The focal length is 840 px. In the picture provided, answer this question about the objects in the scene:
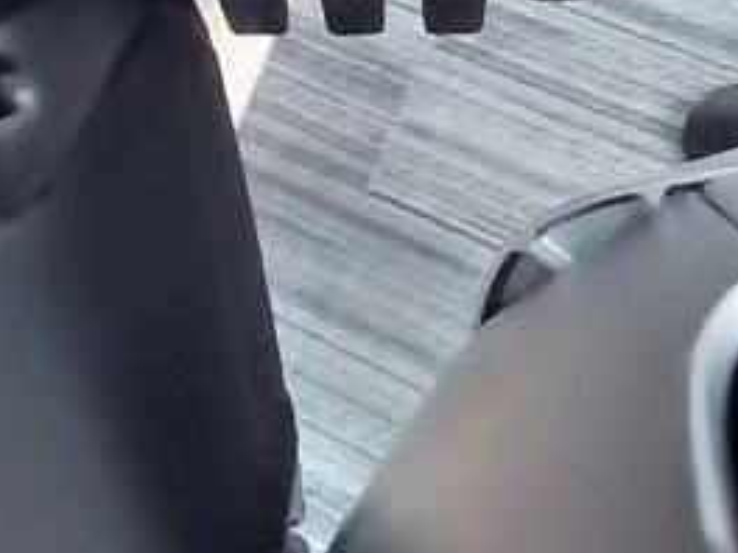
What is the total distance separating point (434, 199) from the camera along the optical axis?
0.629 metres

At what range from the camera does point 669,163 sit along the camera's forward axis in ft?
1.932

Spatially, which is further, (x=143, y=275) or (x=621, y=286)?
(x=621, y=286)

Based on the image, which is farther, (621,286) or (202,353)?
(621,286)

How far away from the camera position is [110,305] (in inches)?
2.27

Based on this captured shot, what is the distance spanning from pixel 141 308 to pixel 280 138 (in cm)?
60.4

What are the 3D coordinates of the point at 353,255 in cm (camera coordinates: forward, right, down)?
(64.7, -1.2, -1.7)

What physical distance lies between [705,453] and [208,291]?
0.040 m

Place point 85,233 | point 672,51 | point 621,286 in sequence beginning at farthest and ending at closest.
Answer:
1. point 672,51
2. point 621,286
3. point 85,233

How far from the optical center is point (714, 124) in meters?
0.566

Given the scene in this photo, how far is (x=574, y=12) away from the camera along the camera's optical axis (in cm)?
59.3

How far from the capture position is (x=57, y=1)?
0.050 m

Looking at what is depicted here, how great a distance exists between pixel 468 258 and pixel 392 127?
4.49 inches

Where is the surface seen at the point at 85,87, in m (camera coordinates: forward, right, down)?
(0.053, -0.018, -0.012)

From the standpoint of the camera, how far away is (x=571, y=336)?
9.6 cm

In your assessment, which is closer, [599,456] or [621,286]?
[599,456]

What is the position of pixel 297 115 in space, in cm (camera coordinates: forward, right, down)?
(64.6, -5.6, -12.6)

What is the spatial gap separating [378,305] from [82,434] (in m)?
0.587

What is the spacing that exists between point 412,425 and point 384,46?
1.792 feet

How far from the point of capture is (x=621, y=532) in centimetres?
6.5

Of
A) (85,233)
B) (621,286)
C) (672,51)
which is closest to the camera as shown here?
(85,233)

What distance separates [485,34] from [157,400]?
586 millimetres

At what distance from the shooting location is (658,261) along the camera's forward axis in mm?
101
